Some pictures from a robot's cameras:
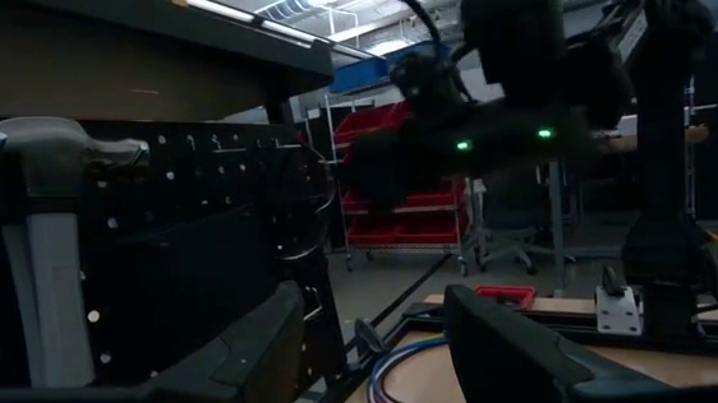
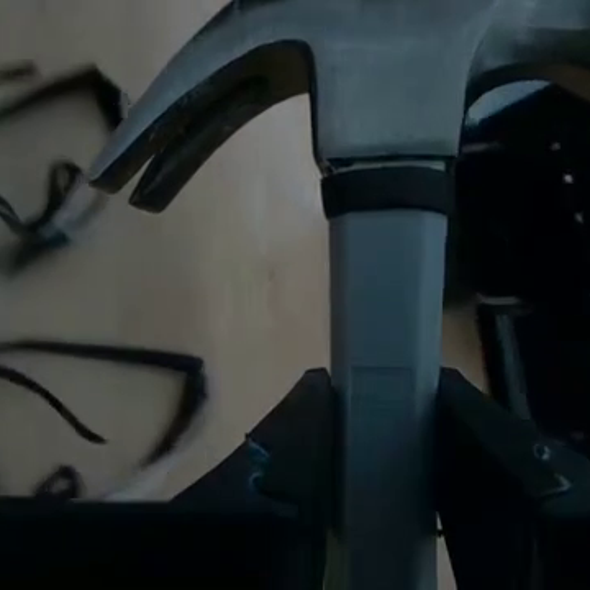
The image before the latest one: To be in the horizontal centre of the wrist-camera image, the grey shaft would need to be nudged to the right.
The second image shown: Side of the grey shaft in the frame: right.
